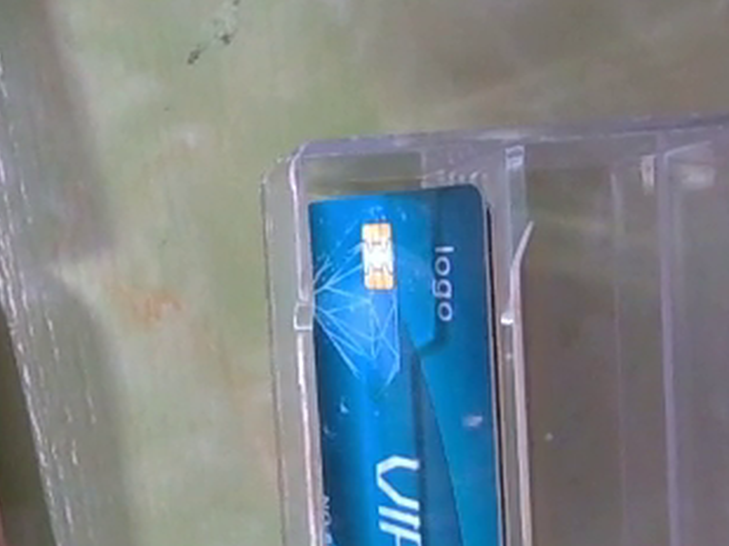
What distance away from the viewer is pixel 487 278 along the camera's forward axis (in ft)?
0.449

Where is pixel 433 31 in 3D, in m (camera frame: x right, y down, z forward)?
(0.014, -0.047, 0.179)

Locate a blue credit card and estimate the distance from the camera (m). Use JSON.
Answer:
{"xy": [412, 422], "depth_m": 0.141}

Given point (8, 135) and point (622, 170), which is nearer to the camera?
point (622, 170)

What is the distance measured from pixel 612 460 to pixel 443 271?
6.3 cm

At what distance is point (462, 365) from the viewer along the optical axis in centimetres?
13.8

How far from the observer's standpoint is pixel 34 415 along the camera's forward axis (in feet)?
0.649

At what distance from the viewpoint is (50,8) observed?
0.635ft

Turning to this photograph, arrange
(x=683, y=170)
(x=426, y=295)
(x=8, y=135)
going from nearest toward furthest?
(x=426, y=295), (x=683, y=170), (x=8, y=135)

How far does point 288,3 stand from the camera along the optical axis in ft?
0.605

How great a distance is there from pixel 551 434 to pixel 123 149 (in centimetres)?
10.2

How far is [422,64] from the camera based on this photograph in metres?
0.180

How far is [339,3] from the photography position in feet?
0.598

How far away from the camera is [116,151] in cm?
19.2

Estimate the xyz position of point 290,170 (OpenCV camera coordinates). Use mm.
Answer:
(-14, -20, 184)

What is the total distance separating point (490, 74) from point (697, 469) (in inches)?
3.43

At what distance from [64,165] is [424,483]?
0.334 feet
